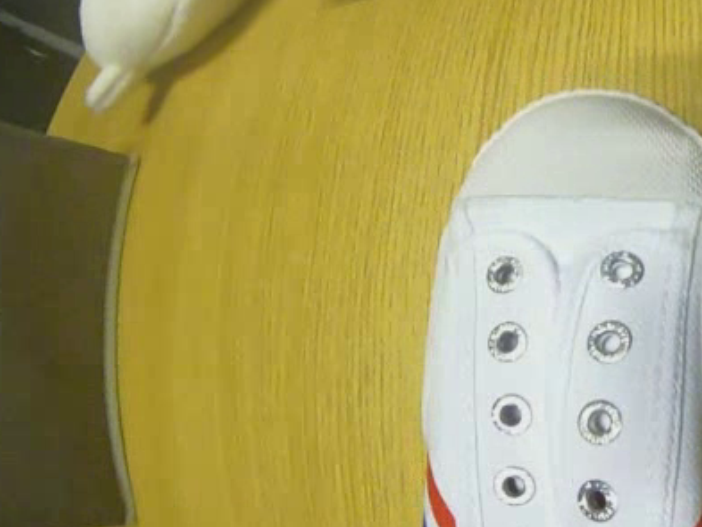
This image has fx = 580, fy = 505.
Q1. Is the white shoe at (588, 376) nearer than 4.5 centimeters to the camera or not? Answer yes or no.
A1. no

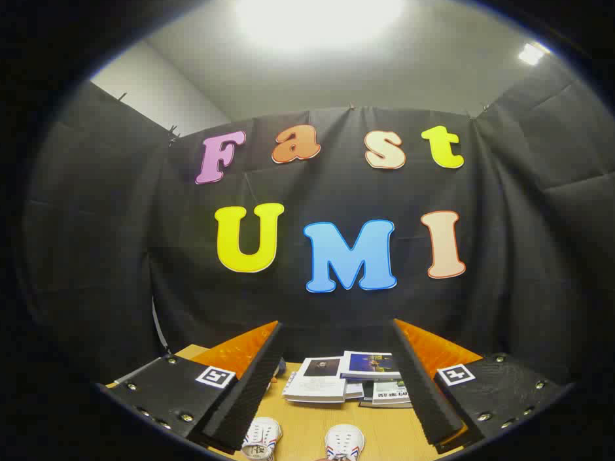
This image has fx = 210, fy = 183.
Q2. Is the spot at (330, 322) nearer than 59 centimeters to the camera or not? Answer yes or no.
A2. no

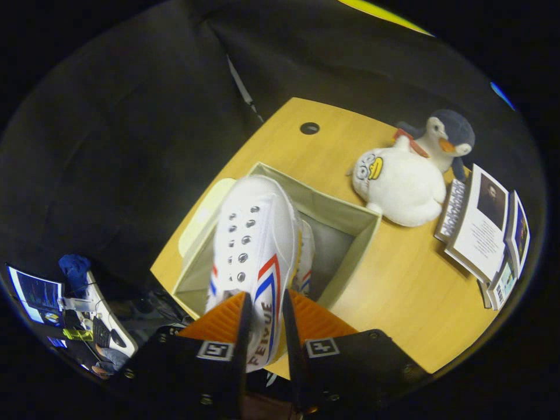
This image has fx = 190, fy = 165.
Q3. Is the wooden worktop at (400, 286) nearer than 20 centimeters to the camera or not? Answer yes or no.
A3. no

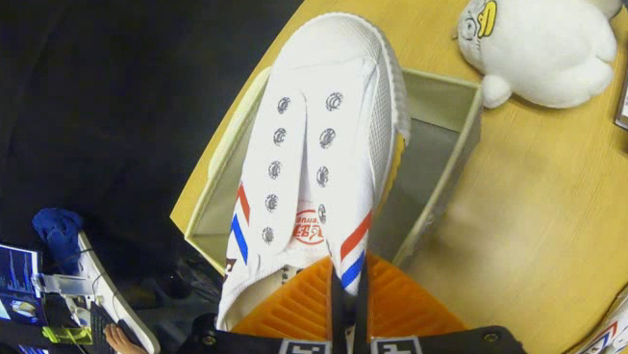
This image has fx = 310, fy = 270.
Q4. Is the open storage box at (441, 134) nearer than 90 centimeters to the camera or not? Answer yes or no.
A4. yes

